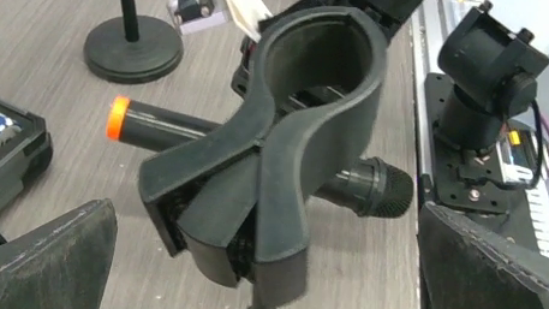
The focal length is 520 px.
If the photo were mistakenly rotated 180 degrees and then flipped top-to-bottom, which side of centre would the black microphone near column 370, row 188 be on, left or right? left
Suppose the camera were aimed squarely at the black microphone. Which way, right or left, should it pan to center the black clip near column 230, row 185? left
